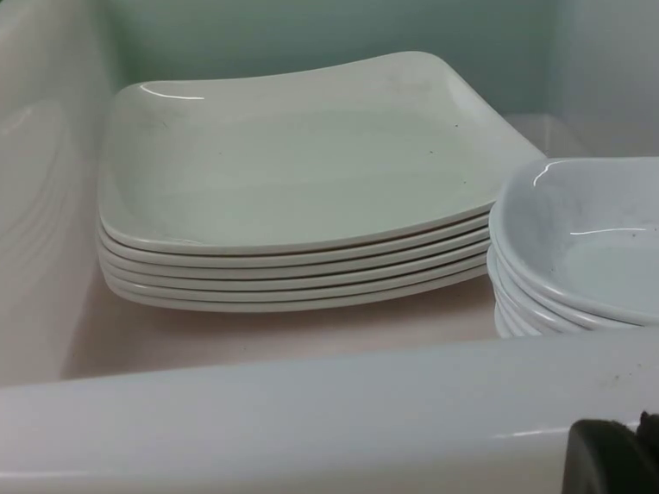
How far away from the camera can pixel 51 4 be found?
1.519 ft

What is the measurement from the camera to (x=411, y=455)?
12.8 centimetres

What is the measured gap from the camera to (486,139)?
0.45 metres

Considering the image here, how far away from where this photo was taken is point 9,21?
15.76 inches

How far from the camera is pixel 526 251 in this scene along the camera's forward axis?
32.1 cm

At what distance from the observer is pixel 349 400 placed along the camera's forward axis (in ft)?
0.45

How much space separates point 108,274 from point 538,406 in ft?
0.95

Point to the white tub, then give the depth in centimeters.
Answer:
(301, 439), 13.0 centimeters

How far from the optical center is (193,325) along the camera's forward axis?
0.40 m

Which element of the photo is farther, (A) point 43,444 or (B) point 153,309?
(B) point 153,309

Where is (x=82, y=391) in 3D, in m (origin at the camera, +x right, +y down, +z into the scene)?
(-0.044, 0.026, 0.140)

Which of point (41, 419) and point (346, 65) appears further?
point (346, 65)

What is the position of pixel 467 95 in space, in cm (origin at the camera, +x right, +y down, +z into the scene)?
(8.5, -9.4, 48.6)

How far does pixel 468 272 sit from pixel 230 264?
0.383 ft

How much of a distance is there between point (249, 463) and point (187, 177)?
375mm

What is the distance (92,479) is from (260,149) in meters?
0.40

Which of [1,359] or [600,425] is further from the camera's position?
[1,359]

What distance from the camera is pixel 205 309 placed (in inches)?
14.72
